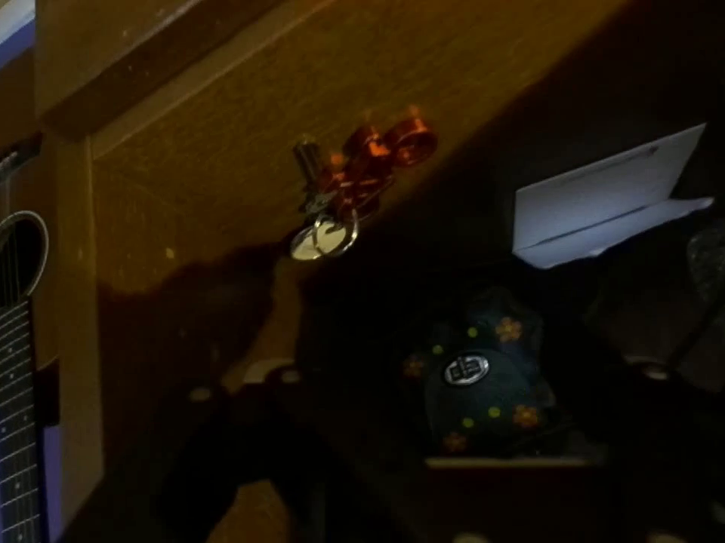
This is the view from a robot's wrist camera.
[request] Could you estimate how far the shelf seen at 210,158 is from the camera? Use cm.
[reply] 20.5
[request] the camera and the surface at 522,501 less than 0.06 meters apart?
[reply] no
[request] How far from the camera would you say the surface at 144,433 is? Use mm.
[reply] 100
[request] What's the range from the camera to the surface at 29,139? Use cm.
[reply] 65.3
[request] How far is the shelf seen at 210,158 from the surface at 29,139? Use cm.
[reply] 57.9
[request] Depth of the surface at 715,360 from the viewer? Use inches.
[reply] 14.8
